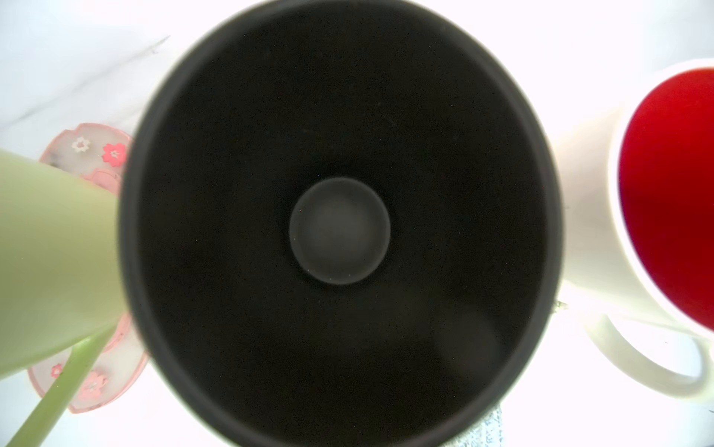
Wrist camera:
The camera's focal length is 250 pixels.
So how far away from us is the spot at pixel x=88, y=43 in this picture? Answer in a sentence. From the viewpoint of this photo, the spot at pixel x=88, y=43 is 6.5 in away.
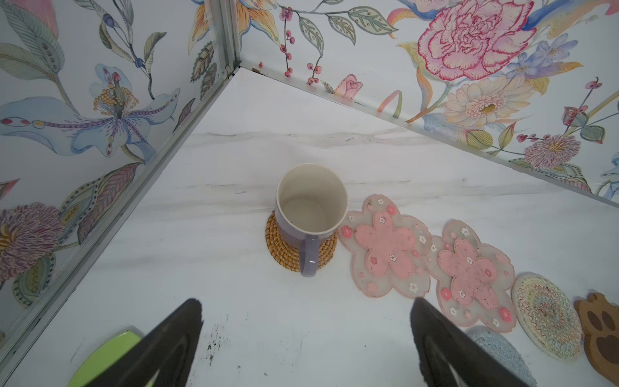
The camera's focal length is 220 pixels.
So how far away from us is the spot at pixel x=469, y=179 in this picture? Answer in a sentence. From the viewpoint of this photo, the spot at pixel x=469, y=179 is 17.0 in away.
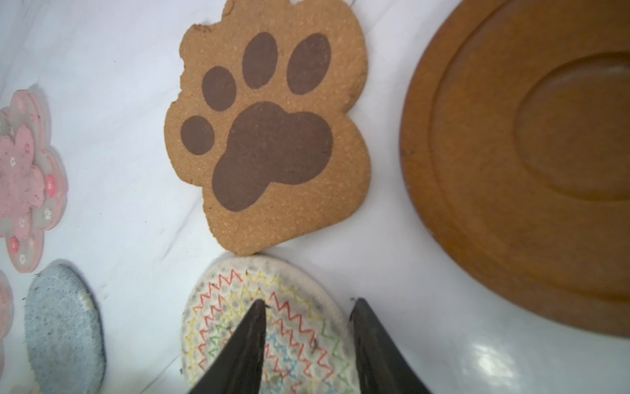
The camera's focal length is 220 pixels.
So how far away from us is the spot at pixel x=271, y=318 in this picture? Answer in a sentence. From the viewpoint of this photo, the spot at pixel x=271, y=318 is 4.0 in away.
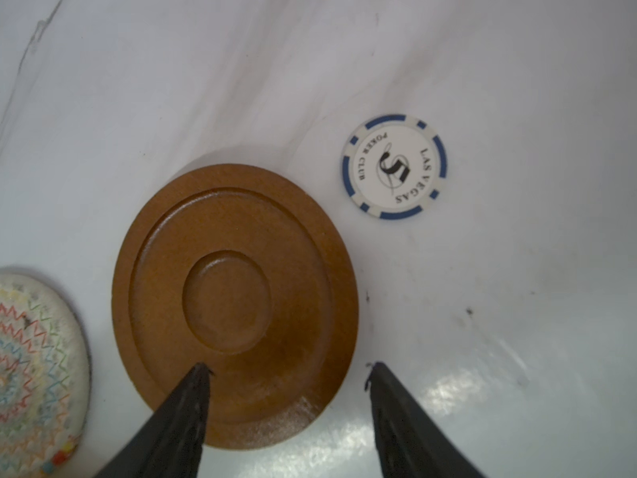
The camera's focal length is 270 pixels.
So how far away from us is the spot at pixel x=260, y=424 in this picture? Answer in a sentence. From the viewpoint of this photo, the spot at pixel x=260, y=424 is 4.1 in away.
